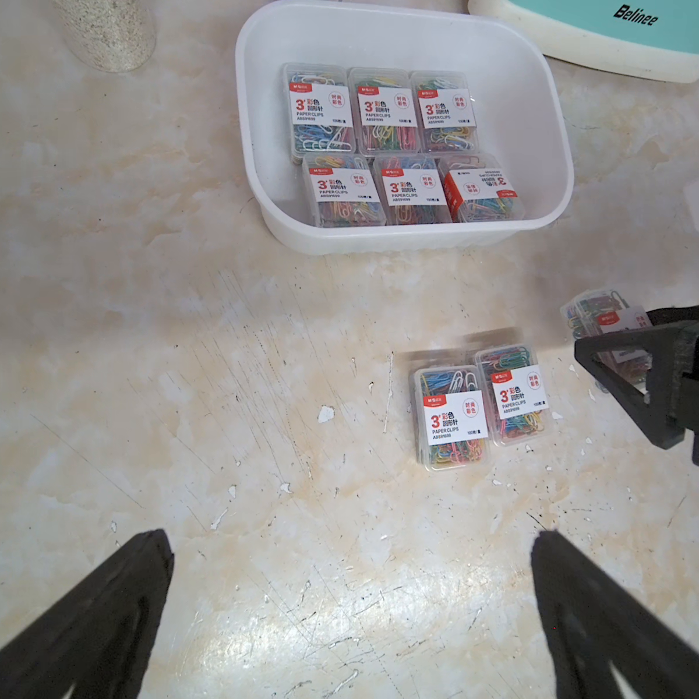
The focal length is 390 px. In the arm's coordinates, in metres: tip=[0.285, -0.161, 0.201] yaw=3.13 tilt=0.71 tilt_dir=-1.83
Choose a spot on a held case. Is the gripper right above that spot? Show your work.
Held case: at (595, 316)
Going straight down, the gripper lands at: (284, 475)
Gap right in the image ≈ 0.205 m
Gap up in the image ≈ 0.101 m
Image right, in the arm's axes = (cos(yaw), sin(yaw)) = (cos(3.13), sin(3.13)) = (-1.000, 0.012)
Image up, in the arm's axes = (-sin(yaw), cos(yaw)) = (-0.012, -1.000)
Move = gap right × image right + gap up × image up = 0.205 × (-1.000, 0.012) + 0.101 × (-0.012, -1.000) = (-0.206, -0.099) m
Goal = tip + move = (0.285, -0.161) + (-0.206, -0.099) = (0.079, -0.260) m
Distance to move = √((-0.206)² + (-0.099)²) = 0.229 m
Lined up (within 0.02 m)? 0.229 ≥ 0.02, so no
